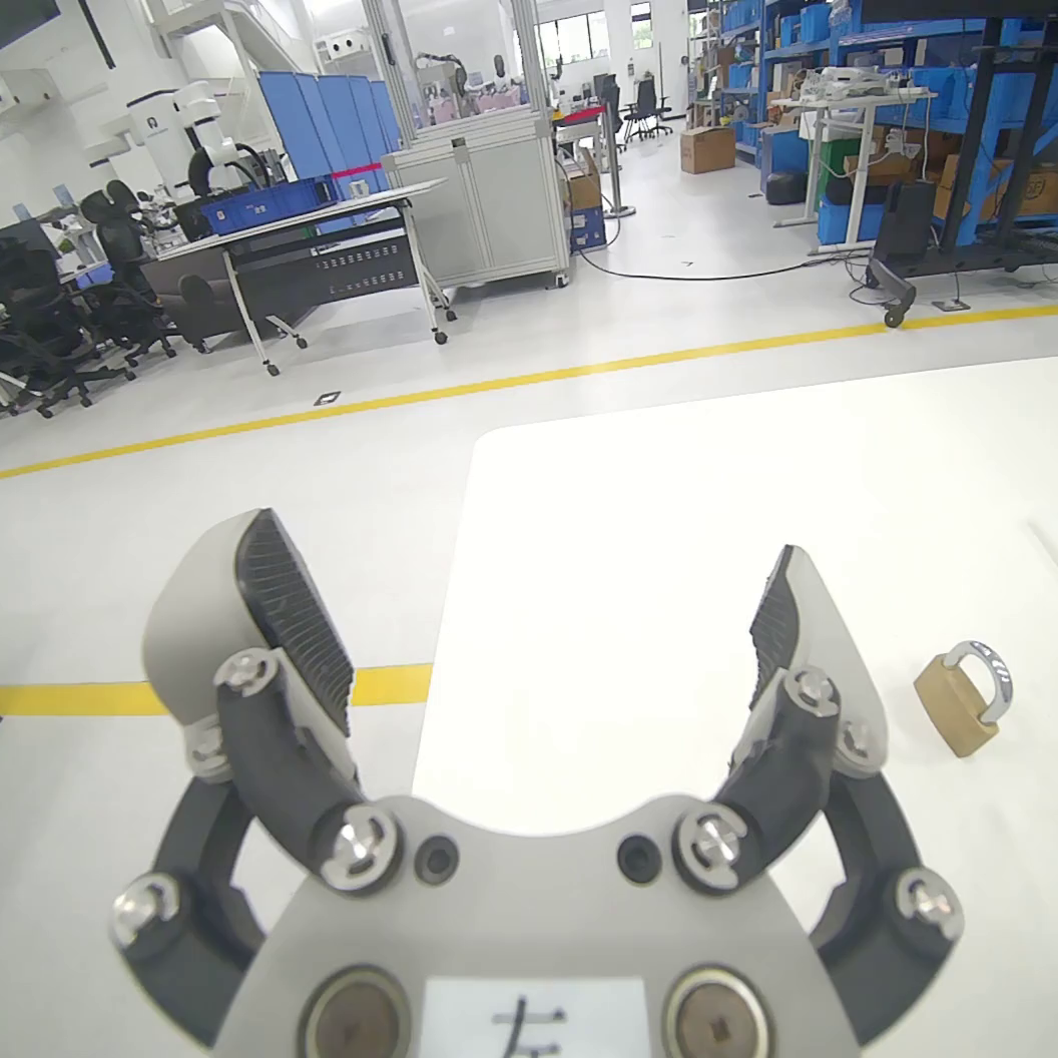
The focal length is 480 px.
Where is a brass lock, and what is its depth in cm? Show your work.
Pixel: (958, 710)
Edge pixels: (944, 656), (995, 733)
Span in pixels = sqrt((995 - 944)^2 + (733 - 656)^2) = 92 px
Real span ≈ 4.2 cm
Distance = focal length * real span / span in pixels = 480 * 4.2 / 92 = 21.9 cm
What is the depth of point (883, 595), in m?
0.31
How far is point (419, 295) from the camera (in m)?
3.34
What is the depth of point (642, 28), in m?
5.53
